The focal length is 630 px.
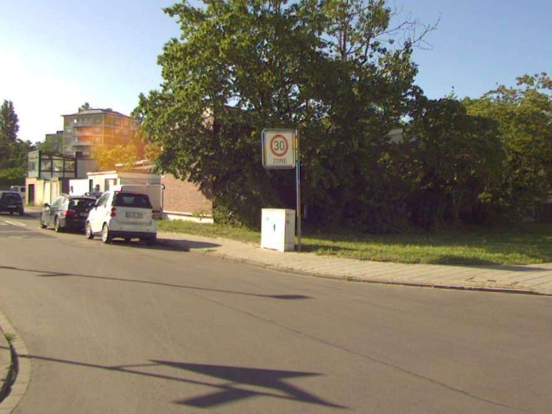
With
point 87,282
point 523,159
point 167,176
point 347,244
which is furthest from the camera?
point 167,176

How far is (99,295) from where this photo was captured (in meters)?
8.91

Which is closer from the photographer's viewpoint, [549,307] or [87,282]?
[549,307]

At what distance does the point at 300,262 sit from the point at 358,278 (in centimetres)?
201

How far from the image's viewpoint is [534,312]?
340 inches

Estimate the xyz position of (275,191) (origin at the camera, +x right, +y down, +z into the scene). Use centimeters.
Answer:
(-7, -60, 2565)

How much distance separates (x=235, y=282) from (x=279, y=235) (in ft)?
19.0

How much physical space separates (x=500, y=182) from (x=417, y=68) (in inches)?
196

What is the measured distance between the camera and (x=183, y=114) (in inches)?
801

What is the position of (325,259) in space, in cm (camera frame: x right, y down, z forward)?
(106, 111, 1394)

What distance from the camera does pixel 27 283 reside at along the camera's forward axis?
983cm

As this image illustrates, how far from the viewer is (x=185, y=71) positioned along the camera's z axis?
19.5 m

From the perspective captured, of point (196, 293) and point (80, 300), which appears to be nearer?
point (80, 300)

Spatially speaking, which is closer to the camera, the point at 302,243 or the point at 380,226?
the point at 302,243

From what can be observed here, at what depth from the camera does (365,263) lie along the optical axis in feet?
43.5

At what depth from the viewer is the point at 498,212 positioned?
26634mm

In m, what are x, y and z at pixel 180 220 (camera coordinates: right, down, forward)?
(-4.02, 0.53, 25.93)

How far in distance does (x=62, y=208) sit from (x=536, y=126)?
18241mm

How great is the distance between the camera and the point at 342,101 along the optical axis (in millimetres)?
22961

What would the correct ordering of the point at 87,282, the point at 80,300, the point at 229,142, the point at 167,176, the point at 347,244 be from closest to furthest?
the point at 80,300 < the point at 87,282 < the point at 347,244 < the point at 229,142 < the point at 167,176

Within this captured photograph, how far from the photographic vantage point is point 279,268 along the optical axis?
43.1 ft

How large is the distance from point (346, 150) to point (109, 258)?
11120 mm

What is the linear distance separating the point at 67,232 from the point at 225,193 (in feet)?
19.4
